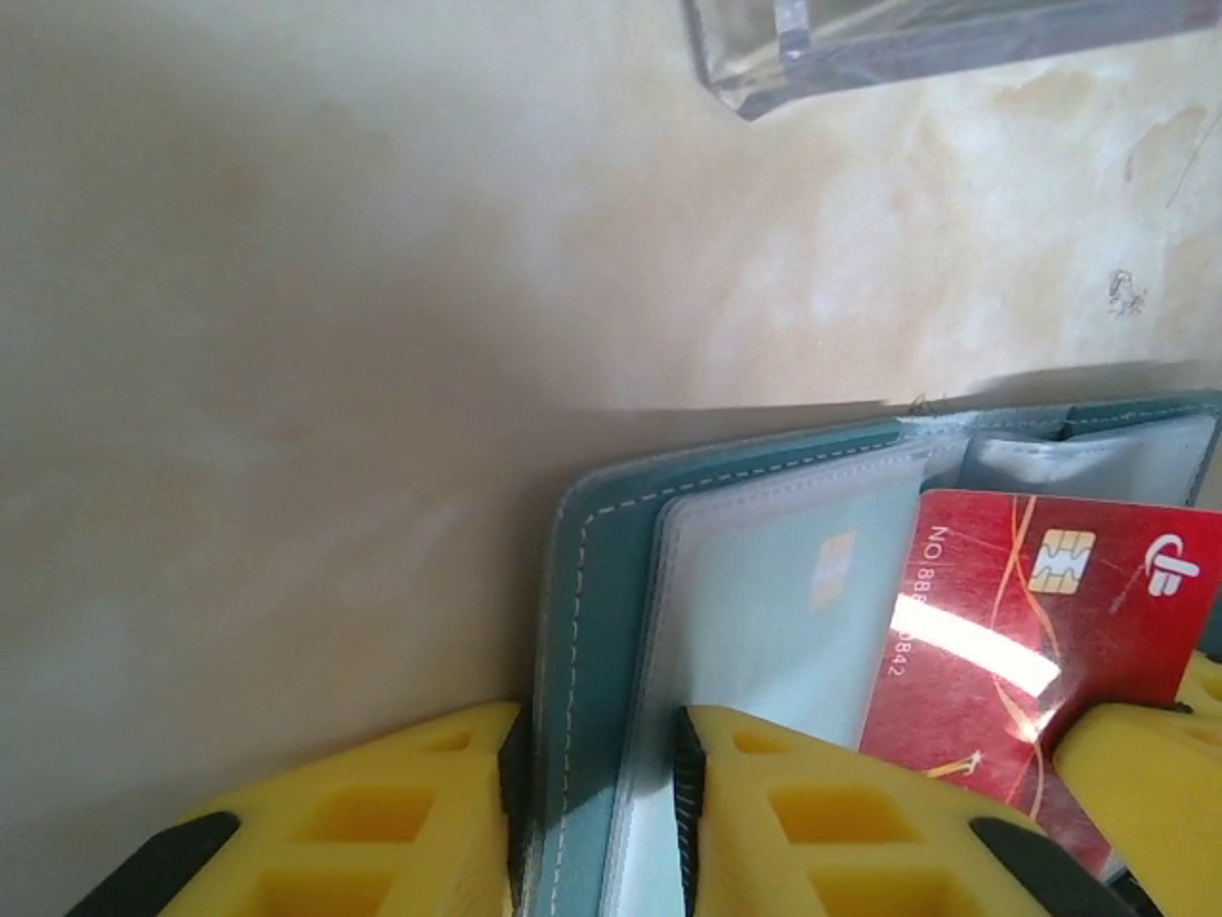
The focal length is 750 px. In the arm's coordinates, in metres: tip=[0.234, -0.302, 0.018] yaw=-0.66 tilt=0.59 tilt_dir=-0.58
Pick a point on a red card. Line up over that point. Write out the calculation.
Red card: at (1045, 606)
Going straight down, the gripper lands at: (604, 739)
Offset right in the picture ≈ 0.073 m
Offset up in the picture ≈ 0.002 m
Picture right, in the arm's axes = (cos(yaw), sin(yaw)) = (cos(-0.66), sin(-0.66)) = (0.790, -0.613)
Picture up, in the arm's axes = (-sin(yaw), cos(yaw)) = (0.613, 0.790)
Move = offset right × picture right + offset up × picture up = 0.073 × (0.790, -0.613) + 0.002 × (0.613, 0.790) = (0.059, -0.043) m
New position = tip + move = (0.234, -0.302) + (0.059, -0.043) = (0.293, -0.345) m
Length of the move = √(0.059² + (-0.043)²) = 0.073 m
Already lined up (within 0.02 m)? 0.073 ≥ 0.02, so no
